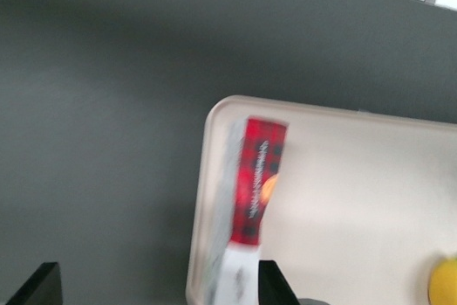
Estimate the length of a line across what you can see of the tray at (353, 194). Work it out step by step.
Actual span ≈ 24.3 cm
Opposite edges: (322, 300), (339, 110)
Apparent span = √((339 − 322)² + (300 − 110)²) = 191 px
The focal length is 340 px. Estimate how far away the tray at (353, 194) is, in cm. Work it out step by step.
Distance from the camera = focal length × actual span / apparent span = 340 × 24.3 / 191 = 43.3 cm
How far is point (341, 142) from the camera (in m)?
0.429
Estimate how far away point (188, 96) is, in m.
0.413
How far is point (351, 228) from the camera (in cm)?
43.2
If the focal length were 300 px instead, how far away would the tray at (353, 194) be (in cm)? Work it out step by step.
Distance from the camera = focal length × actual span / apparent span = 300 × 24.3 / 191 = 38.2 cm
